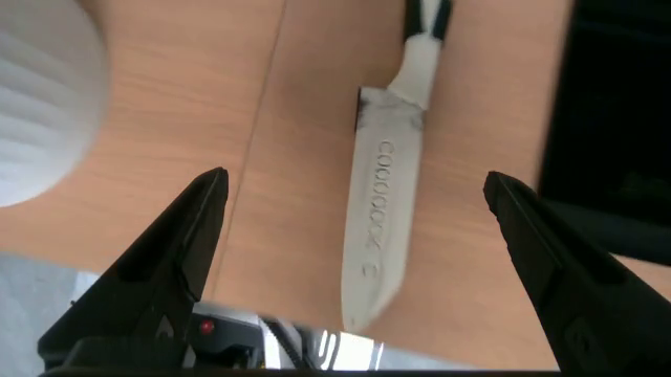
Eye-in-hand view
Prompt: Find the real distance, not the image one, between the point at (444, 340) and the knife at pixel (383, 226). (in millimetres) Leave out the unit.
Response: 89

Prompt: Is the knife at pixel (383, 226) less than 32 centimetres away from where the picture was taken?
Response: yes

